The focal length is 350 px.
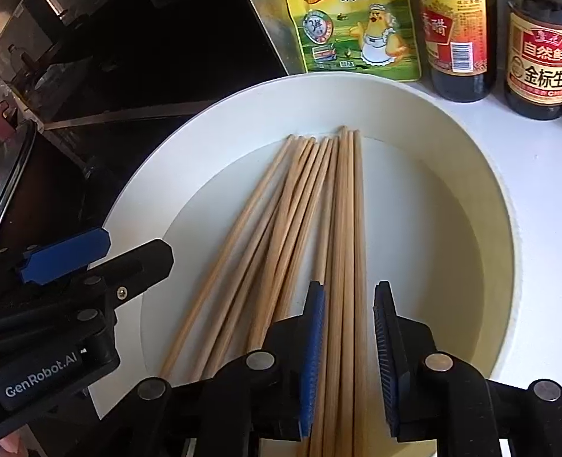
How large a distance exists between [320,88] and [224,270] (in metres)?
0.152

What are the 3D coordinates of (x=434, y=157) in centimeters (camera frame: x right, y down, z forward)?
(10.1, -4.7, 21.3)

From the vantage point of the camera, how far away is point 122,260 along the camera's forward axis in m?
0.141

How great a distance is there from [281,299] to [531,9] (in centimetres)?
26.4

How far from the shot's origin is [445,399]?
6.4 cm

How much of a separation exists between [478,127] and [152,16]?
0.351m

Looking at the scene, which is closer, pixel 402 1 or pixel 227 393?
pixel 227 393

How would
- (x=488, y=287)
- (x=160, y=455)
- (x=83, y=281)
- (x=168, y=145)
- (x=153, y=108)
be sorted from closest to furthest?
1. (x=160, y=455)
2. (x=83, y=281)
3. (x=488, y=287)
4. (x=168, y=145)
5. (x=153, y=108)

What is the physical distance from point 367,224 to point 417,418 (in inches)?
6.83

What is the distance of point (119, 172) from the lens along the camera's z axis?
452 mm

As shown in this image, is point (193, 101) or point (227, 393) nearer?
point (227, 393)

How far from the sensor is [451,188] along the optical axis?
0.210 meters

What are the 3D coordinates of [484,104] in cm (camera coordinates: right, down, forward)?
(17.9, -11.2, 26.2)

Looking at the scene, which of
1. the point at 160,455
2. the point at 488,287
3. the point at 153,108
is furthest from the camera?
the point at 153,108

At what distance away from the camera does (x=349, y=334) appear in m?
0.196

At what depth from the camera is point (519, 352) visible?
0.168 m

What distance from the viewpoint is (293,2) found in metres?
0.301

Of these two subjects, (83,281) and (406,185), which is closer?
(83,281)

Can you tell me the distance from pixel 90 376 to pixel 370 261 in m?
0.173

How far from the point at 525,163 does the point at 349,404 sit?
0.218 metres

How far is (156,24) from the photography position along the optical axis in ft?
1.067

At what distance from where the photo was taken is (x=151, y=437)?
5.9 cm

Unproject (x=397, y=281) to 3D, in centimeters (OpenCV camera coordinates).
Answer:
(6.9, 3.2, 20.2)
